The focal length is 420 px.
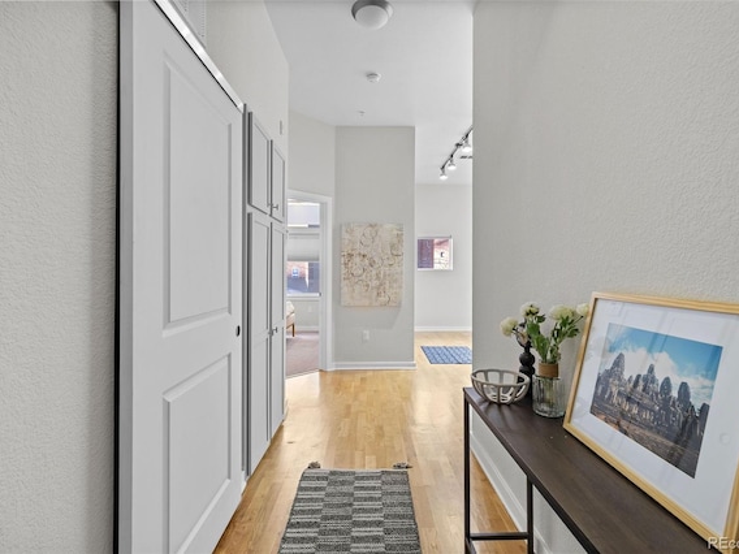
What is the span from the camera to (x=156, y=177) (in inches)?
50.2

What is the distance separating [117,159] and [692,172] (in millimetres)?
1427

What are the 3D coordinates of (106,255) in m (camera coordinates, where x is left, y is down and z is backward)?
(0.70, -0.06, -1.14)

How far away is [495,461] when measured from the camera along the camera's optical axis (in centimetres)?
228

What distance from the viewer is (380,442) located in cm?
292

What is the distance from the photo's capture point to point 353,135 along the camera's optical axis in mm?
5145

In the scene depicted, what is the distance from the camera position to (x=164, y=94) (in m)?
1.33

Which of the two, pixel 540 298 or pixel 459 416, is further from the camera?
pixel 459 416

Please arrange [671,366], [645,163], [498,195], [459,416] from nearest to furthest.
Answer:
1. [671,366]
2. [645,163]
3. [498,195]
4. [459,416]

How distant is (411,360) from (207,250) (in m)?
3.86

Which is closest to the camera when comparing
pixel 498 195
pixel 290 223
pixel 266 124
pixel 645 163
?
pixel 645 163

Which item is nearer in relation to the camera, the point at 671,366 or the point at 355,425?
the point at 671,366

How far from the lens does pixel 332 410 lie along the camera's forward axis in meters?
3.62

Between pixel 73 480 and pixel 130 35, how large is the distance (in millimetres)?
1142

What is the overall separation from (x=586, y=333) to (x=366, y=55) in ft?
9.73

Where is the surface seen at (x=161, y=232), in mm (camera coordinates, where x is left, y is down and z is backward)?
(634, -137, -1310)

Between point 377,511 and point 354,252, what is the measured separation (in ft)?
11.2

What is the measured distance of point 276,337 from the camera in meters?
3.06

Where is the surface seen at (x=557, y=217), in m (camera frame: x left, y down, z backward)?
(-0.71, -0.22, -1.60)

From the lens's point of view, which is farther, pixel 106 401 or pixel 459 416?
pixel 459 416

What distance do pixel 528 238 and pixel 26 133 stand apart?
172cm

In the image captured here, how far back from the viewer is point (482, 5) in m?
2.55

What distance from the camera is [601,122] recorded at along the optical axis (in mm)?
1290
